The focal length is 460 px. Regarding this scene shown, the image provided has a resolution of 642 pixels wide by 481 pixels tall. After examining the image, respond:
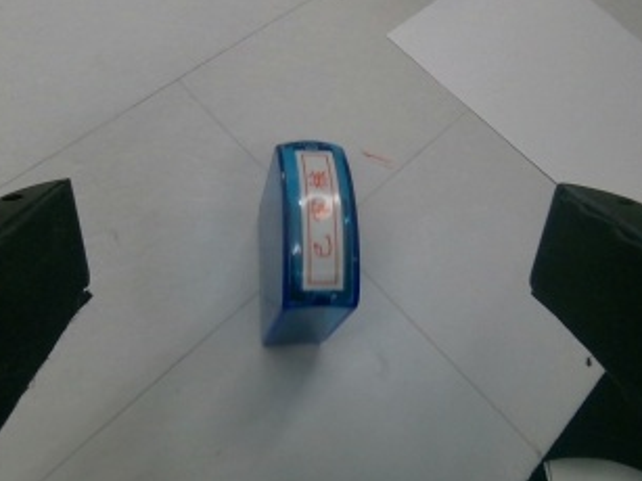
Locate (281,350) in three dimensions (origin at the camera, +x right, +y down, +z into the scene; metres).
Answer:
(-0.014, 0.038, 0.156)

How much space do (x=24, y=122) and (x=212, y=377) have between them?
0.403 feet

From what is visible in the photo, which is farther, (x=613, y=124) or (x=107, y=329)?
(x=613, y=124)

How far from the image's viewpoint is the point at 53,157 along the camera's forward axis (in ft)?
0.54

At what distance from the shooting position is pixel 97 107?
0.573 feet

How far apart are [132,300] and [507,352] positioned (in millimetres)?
136

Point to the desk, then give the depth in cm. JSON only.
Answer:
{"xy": [44, 72], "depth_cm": 17.6}

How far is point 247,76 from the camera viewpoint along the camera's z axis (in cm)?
19.4

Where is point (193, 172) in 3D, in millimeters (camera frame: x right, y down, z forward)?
(-50, -26, 173)

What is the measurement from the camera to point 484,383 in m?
0.17

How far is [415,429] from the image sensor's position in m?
0.16

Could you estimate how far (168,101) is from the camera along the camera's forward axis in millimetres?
182

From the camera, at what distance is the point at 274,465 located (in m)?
0.14

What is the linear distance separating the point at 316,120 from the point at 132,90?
0.255ft

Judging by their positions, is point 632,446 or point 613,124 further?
point 613,124

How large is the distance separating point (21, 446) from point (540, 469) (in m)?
0.17

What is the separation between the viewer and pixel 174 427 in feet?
0.46

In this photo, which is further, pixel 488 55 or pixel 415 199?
pixel 488 55

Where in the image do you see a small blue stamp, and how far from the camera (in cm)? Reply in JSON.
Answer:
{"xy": [310, 243], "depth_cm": 11.1}
